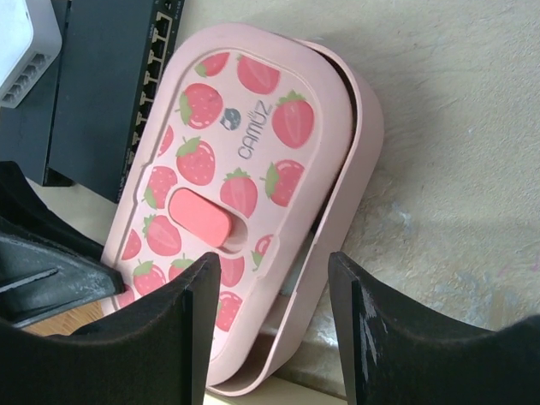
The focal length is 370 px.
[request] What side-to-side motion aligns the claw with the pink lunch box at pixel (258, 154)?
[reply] It comes to 0.8 centimeters left.
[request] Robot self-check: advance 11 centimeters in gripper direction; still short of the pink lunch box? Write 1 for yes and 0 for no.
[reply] 0
